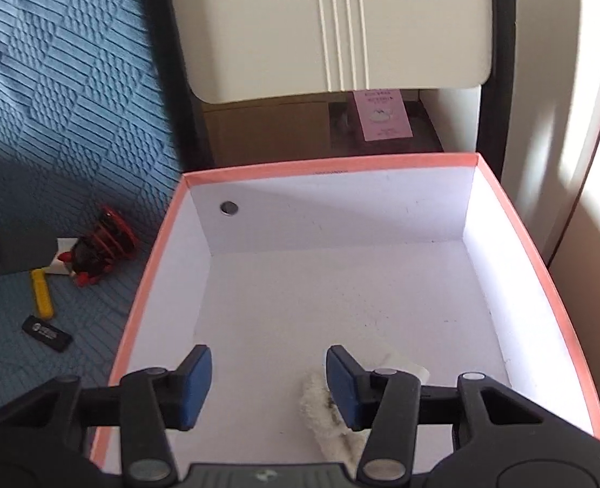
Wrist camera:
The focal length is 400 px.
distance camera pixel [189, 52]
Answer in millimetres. Approximately 338 millimetres.
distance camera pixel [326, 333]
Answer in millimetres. Approximately 380 millimetres.
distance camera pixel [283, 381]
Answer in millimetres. Approximately 346 millimetres.
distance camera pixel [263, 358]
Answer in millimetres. Approximately 364 millimetres.
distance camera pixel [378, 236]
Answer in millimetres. Approximately 449 millimetres.
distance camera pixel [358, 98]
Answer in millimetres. Approximately 1213 millimetres.
